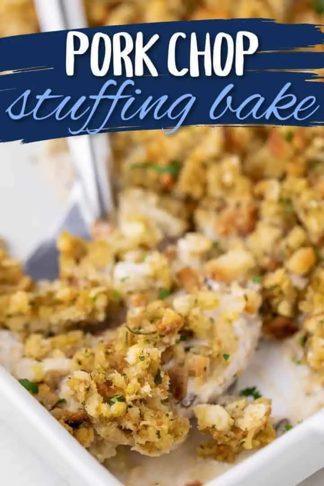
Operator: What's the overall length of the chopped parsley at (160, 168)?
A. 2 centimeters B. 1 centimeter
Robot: A. 2 centimeters
